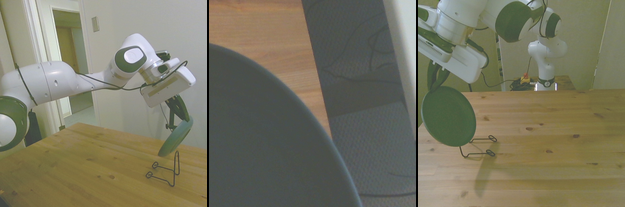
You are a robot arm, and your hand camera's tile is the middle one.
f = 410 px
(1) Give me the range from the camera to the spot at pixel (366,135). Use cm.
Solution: That's 157.7 cm.
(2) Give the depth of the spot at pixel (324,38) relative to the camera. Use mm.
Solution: Somewhere near 1521 mm.
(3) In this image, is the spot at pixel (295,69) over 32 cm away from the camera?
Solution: Yes
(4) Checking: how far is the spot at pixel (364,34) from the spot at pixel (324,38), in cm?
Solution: 21.4 cm
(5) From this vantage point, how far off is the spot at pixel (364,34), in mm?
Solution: I'd estimate 1654 mm.
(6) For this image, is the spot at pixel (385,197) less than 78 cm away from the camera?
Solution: No
